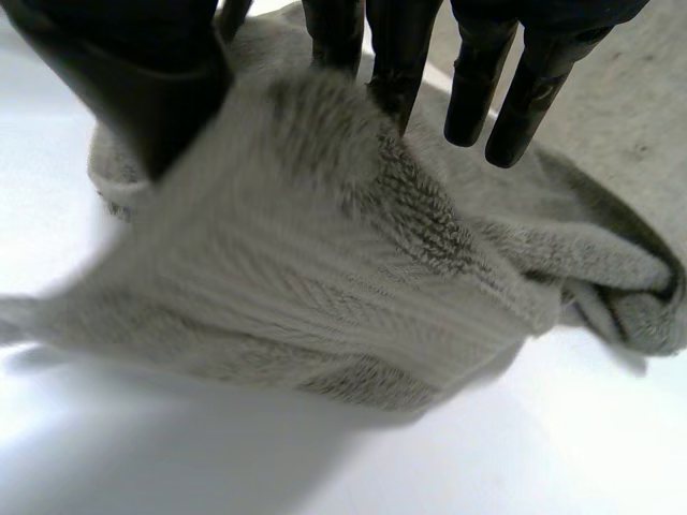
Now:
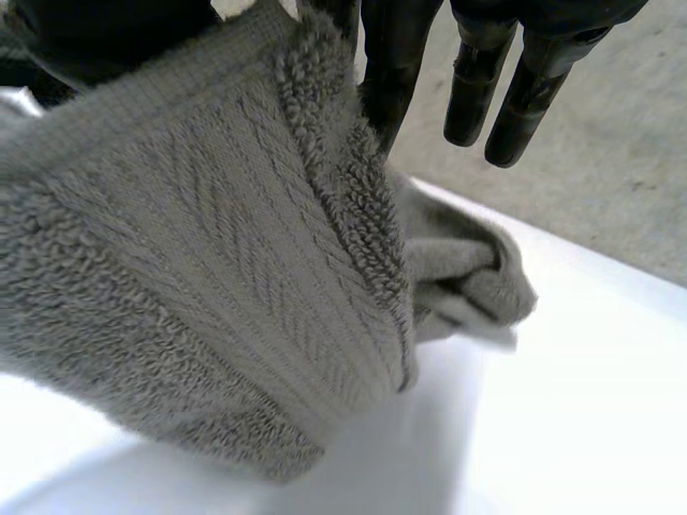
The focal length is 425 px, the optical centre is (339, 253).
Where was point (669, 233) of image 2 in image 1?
out of view
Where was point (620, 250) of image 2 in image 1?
out of view
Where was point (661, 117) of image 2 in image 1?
out of view
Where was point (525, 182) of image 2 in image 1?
[672, 190]
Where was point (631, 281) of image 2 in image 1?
out of view
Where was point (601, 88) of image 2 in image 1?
out of view
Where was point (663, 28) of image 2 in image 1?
out of view
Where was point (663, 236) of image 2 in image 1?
out of view
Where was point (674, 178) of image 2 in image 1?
out of view
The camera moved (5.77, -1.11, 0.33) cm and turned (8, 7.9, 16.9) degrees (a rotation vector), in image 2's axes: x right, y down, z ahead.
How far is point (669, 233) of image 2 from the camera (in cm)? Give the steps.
In image 1: out of view, so can't triangulate
Estimated depth: about 57.7 cm
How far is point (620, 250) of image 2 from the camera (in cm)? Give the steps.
In image 1: out of view, so can't triangulate
Estimated depth: about 61.0 cm
